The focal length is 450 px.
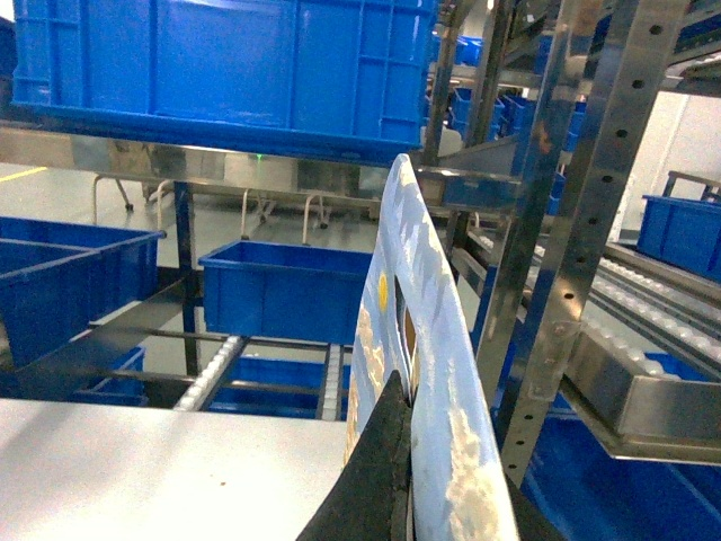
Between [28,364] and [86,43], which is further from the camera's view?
[28,364]

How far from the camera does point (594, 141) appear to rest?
489 millimetres

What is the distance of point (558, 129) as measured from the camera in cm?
46.0

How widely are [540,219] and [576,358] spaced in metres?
0.203

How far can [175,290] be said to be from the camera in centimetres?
120.8

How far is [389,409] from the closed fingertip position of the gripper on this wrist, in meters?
0.022

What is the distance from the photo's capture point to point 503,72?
1.096 metres

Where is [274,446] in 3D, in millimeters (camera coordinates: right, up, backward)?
(-116, -208, -551)

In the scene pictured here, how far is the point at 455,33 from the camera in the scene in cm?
102.8

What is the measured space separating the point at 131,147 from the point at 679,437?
0.659 m

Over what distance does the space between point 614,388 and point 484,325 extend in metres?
0.156

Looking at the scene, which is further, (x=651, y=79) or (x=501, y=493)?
(x=651, y=79)

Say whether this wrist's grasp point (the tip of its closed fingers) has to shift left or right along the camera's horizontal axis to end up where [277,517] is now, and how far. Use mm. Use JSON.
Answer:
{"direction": "left", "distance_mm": 104}

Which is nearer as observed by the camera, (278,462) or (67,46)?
(67,46)

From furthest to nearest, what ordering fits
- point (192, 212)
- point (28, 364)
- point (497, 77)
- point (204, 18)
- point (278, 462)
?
1. point (192, 212)
2. point (497, 77)
3. point (28, 364)
4. point (278, 462)
5. point (204, 18)

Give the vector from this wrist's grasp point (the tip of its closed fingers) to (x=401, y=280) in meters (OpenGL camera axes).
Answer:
(-0.001, 0.022, -0.004)

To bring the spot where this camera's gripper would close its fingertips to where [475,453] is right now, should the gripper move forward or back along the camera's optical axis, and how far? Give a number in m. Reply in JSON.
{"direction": "back", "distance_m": 0.035}

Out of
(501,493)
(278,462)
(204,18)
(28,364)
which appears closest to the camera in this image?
(501,493)

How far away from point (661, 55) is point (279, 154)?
40.2 cm

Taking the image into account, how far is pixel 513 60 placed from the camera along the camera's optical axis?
102.9 centimetres

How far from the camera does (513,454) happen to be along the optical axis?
0.667 metres

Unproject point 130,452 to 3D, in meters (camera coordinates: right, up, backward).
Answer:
(-0.281, -0.206, -0.525)

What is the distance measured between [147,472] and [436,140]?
3.035 ft

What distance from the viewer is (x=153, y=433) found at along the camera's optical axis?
0.555 metres

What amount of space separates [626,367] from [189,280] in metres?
1.132

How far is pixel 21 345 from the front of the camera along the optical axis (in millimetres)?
761

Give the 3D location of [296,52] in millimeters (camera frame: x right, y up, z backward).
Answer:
(-70, 220, -437)
